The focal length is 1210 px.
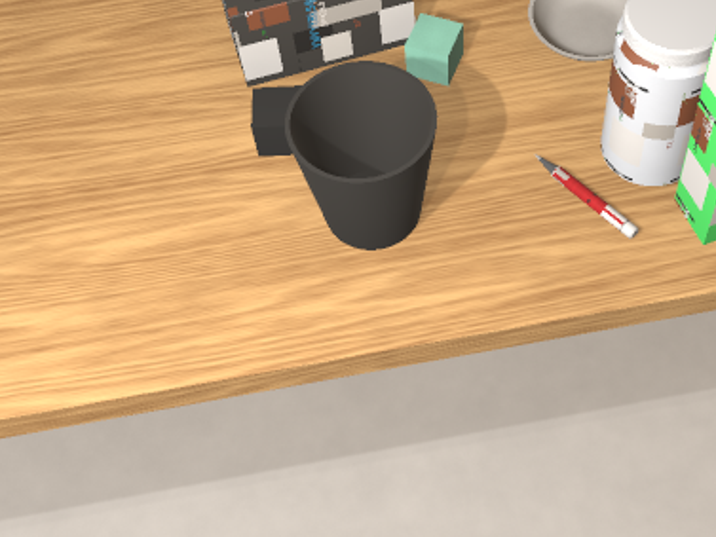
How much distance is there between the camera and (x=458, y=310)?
2.475 feet

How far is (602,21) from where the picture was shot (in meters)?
0.858

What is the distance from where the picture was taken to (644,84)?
0.699 m

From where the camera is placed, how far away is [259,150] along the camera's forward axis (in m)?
0.821

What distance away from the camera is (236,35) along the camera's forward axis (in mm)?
811

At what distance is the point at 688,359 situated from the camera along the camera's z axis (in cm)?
150.7

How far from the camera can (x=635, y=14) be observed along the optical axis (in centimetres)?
68.7

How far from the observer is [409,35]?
2.816ft

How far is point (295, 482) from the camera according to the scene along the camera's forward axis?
1.473 meters
